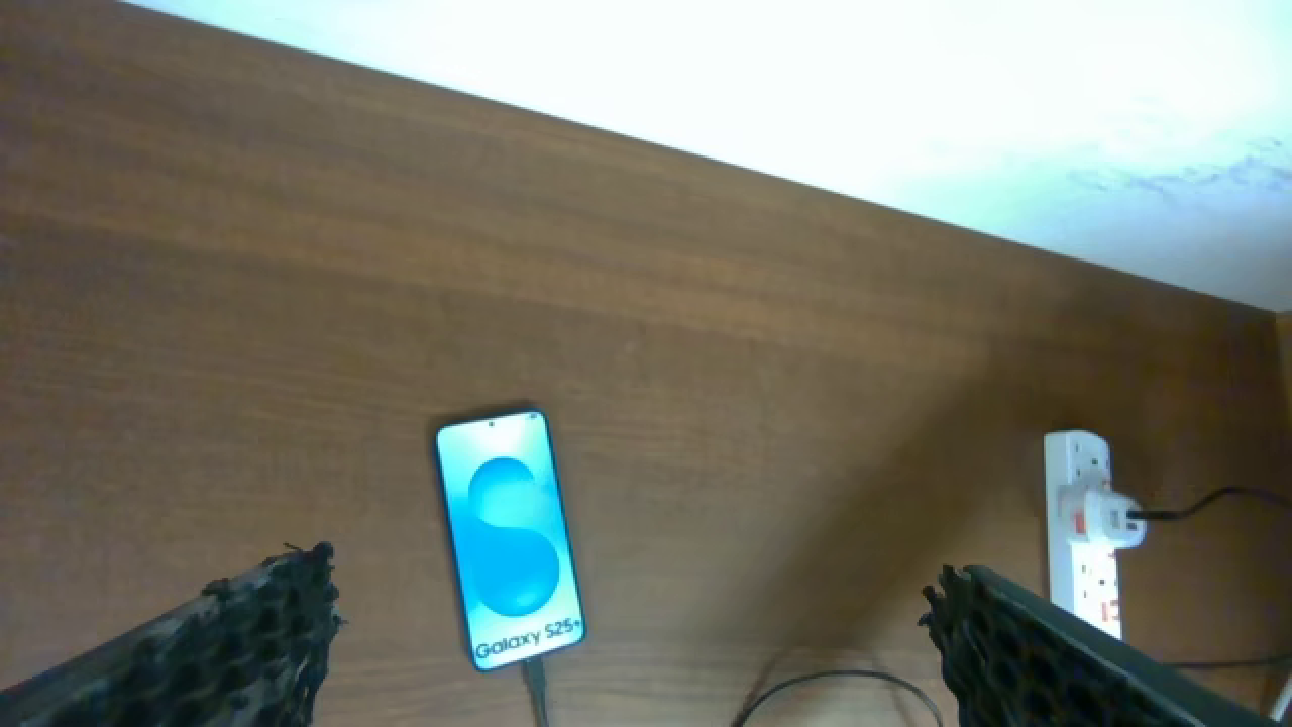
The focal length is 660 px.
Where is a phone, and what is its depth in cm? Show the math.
Position in the image: (517, 584)
Edges: (487, 419), (531, 657)
Apparent span = √((531 − 487)² + (657 − 419)²) = 242 px
Actual span ≈ 15.7 cm
Depth = focal length × actual span / apparent span = 660 × 15.7 / 242 = 42.8 cm
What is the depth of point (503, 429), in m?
0.439
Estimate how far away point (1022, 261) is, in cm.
67.7
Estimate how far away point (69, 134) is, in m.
0.384
